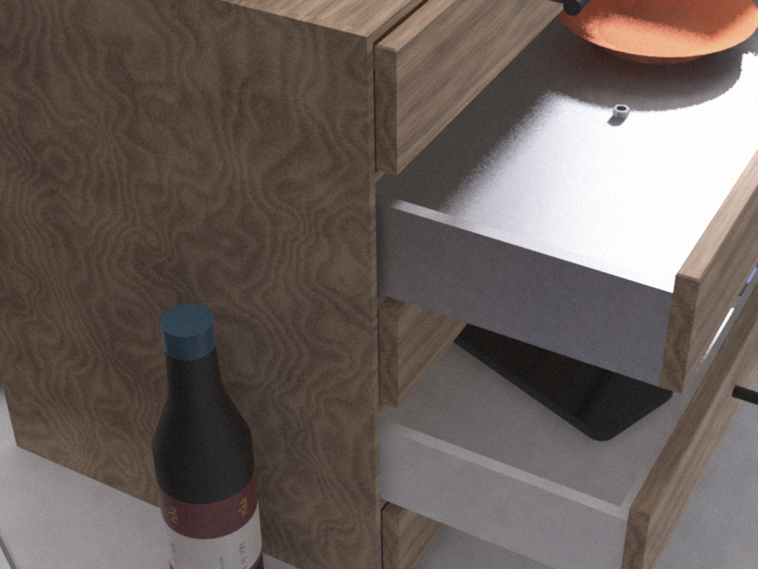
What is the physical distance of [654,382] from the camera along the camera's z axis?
708 millimetres

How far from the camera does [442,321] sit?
32.92 inches

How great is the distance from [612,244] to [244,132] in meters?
0.221

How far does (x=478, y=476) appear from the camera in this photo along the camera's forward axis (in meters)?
0.814

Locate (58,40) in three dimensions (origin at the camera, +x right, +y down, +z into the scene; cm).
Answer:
(-17.7, -13.5, 77.5)

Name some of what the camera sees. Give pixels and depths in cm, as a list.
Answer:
- plate (664,27): 100.6 cm

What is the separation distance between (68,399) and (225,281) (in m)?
0.213

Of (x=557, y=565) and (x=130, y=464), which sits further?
(x=130, y=464)

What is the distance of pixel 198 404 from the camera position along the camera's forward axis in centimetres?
80.1

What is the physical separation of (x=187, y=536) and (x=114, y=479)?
6.39 inches

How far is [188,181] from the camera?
785mm

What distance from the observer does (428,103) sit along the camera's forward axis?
2.380 ft

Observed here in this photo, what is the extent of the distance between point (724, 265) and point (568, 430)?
24.2 centimetres

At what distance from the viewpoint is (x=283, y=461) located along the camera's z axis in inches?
34.78

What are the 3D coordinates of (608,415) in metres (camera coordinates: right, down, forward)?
(0.150, 0.085, 0.912)

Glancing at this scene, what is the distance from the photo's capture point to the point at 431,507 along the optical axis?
851 millimetres

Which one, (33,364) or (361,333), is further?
(33,364)

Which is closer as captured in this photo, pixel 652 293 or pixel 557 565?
pixel 652 293
